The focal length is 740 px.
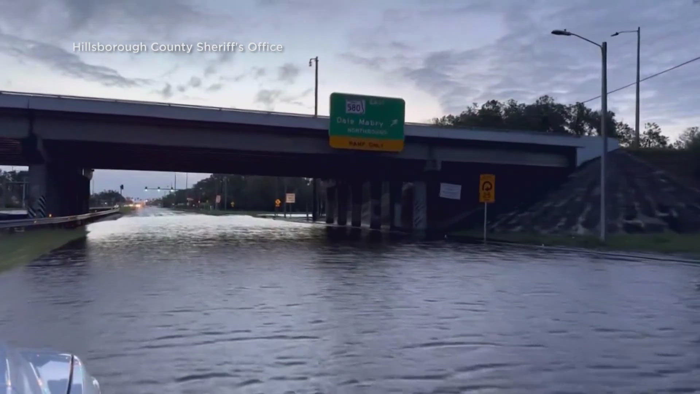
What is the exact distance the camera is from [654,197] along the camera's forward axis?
42938 mm

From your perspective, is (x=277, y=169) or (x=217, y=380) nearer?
(x=217, y=380)

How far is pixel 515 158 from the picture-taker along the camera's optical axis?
49.2 metres

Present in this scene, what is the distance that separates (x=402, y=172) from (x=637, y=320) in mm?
41561

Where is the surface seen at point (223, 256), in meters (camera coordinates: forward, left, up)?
(25.19, 4.33, -2.04)

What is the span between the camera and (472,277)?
18.6 metres

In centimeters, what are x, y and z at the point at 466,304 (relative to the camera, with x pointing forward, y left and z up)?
(1369, -216, -199)

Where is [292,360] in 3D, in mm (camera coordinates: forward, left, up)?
(8766, 683, -1939)

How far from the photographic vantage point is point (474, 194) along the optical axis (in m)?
56.4

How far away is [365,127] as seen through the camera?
4281 centimetres

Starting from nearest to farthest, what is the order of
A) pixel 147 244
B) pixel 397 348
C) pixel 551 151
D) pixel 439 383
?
1. pixel 439 383
2. pixel 397 348
3. pixel 147 244
4. pixel 551 151

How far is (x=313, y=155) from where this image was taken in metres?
44.4

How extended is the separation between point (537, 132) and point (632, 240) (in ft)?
52.8

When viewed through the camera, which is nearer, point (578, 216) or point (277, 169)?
point (578, 216)

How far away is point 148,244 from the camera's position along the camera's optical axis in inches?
1238

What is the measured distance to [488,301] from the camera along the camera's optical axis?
1415 centimetres

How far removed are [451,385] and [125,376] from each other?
3.45 metres

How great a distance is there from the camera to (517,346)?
32.0 feet

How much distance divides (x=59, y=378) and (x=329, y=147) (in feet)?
129

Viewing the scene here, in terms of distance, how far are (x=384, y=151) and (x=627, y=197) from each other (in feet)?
47.5

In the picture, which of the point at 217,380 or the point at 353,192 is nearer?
the point at 217,380

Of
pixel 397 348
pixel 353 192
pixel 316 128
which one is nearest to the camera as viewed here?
pixel 397 348

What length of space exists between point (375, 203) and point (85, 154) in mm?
26332
